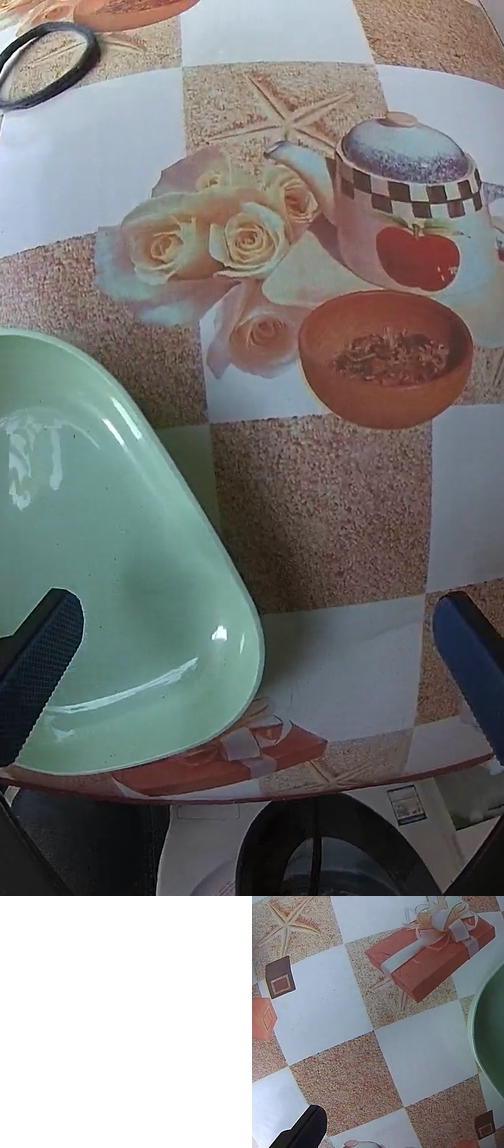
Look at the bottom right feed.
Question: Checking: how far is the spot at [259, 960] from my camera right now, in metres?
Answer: 0.144 metres

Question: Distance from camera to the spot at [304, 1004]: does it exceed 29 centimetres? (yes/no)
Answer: No

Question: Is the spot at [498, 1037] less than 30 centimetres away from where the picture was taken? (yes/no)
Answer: Yes

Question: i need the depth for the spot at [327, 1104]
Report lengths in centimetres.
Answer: 15.9 centimetres

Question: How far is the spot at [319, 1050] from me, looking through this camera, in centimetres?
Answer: 15.5 centimetres

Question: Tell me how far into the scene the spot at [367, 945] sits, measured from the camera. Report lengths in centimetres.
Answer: 15.1 centimetres

